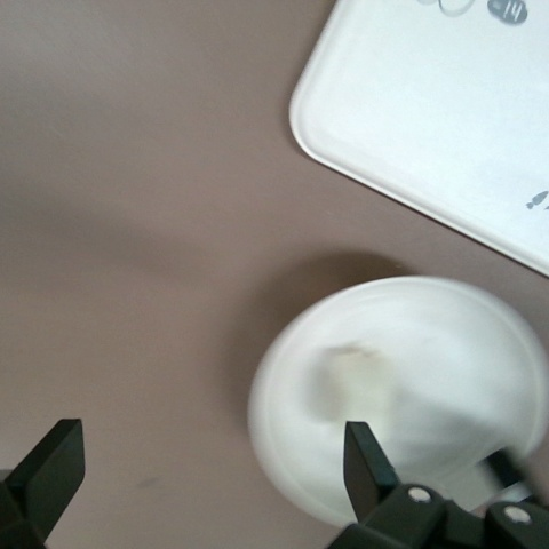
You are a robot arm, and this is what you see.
Operator: I need to line up with the plate at <455, 355>. How far sideways? Measure in cm.
Robot: right: 18.5 cm
Operator: How far in front of the tool tip does the plate at <455, 355> sit along the gripper's pointing direction, ignoring sideways offset? Measure in cm.
Robot: 19.5 cm
